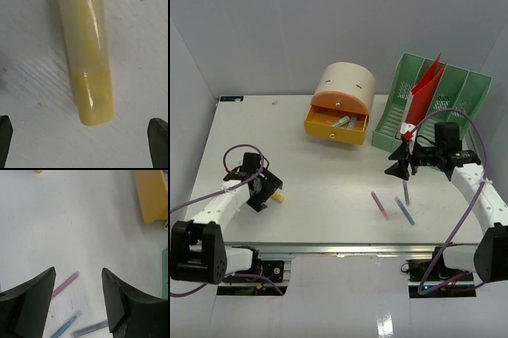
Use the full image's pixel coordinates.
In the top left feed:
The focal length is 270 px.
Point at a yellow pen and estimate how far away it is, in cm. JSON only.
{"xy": [83, 28], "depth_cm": 14.2}
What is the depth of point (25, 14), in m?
0.142
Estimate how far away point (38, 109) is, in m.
0.177
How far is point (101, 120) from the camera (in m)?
0.176
